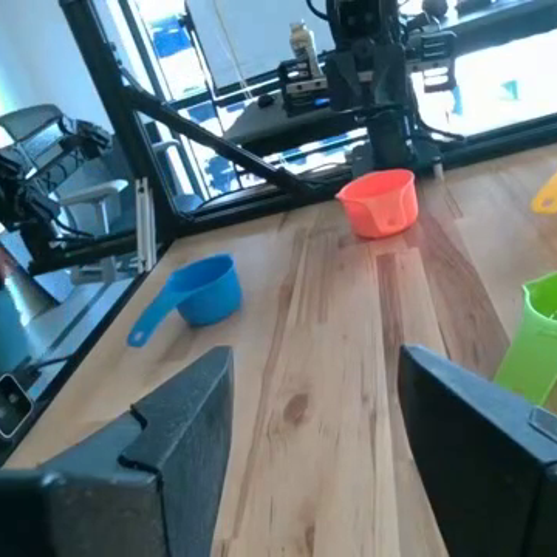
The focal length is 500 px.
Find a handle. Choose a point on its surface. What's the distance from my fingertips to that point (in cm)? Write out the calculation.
Where the fingertips would meet: pixel (323, 365), depth ≈ 10.9 cm
Handle: pixel (169, 299), depth ≈ 49.1 cm
Forward = object depth - fingertip depth = 49.1 - 10.9 = 38.2 cm
Right of the fingertips ≈ -11.4 cm
Down from the fingertips ≈ 0.1 cm
Straight-line distance = sqrt(forward^2 + right^2 + down^2) = sqrt(38.2^2 + (-11.4)^2 + 0.1^2) = 39.9 cm
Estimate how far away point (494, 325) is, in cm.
37.4
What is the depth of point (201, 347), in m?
0.479
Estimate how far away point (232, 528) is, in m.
0.287
